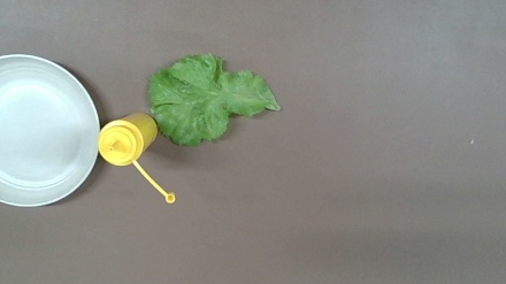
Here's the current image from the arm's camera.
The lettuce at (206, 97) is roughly 14.4 cm across.
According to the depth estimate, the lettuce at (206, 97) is 58.5 cm from the camera.
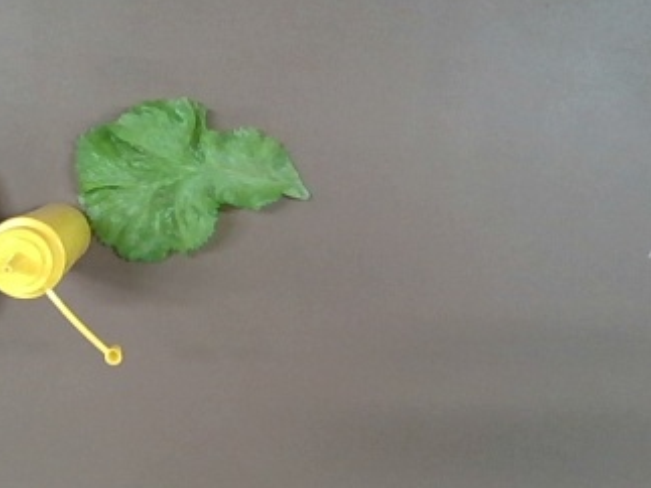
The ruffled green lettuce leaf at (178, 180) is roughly 14.4 cm across.
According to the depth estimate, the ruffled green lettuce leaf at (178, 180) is 57.5 cm from the camera.
